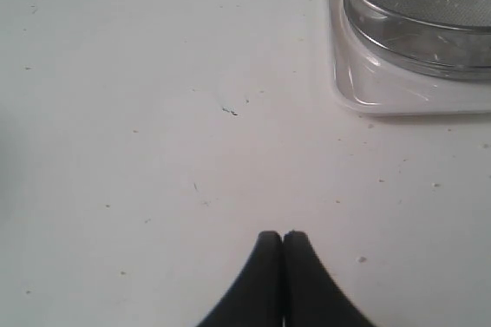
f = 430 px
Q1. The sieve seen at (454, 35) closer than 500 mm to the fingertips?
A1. yes

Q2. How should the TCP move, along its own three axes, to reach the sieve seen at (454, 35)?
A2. right 115 mm, up 42 mm and forward 189 mm

